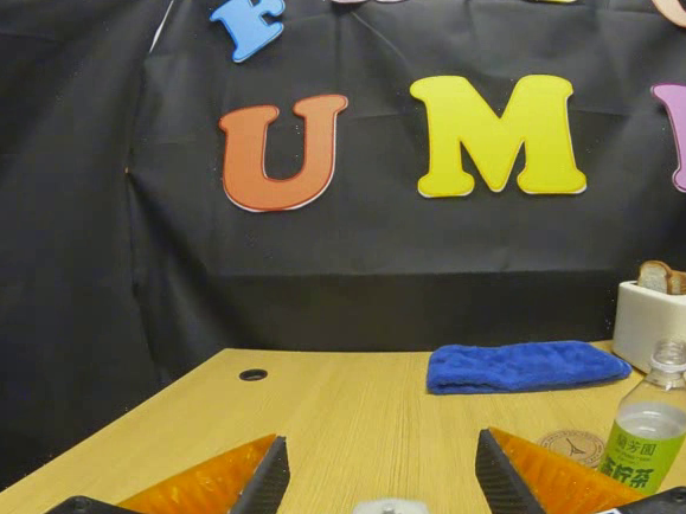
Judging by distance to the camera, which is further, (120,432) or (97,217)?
(97,217)

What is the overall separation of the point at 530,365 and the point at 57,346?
0.93m

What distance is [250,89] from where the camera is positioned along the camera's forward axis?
0.79 meters

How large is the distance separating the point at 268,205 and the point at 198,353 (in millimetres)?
413

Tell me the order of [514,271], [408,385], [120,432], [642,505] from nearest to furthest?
1. [642,505]
2. [120,432]
3. [408,385]
4. [514,271]

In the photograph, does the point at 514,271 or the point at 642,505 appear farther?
the point at 514,271

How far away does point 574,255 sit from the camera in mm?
601

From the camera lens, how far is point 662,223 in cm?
55.0

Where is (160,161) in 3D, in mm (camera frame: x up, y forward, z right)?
(268, 818, -442)

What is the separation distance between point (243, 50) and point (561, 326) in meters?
1.01

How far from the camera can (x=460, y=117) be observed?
0.66m

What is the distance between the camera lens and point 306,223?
2.421ft

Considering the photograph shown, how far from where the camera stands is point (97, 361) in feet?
2.32

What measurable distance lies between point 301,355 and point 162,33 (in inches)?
42.66

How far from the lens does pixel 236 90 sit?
0.80m

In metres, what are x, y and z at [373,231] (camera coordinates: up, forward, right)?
(0.054, 0.702, 0.057)

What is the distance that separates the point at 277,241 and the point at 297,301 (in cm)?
14.3

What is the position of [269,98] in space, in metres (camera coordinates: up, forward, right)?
(0.404, 0.774, -0.169)

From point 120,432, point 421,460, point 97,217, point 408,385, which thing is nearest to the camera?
point 421,460

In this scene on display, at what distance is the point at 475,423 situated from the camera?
0.41m

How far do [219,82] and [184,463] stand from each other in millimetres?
889

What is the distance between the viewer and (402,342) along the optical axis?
699mm
